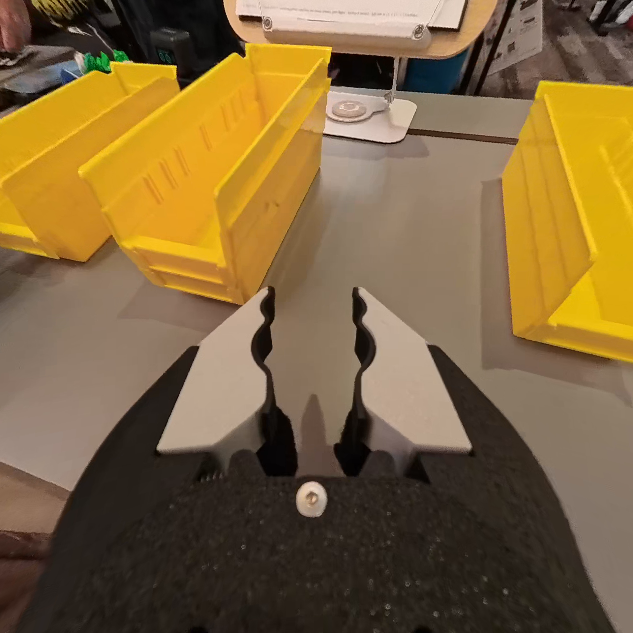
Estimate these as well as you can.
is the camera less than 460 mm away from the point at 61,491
yep
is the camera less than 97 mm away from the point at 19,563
nope
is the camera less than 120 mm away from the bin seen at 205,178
nope
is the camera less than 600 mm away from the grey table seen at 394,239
yep
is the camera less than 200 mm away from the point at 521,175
nope
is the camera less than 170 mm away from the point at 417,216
nope
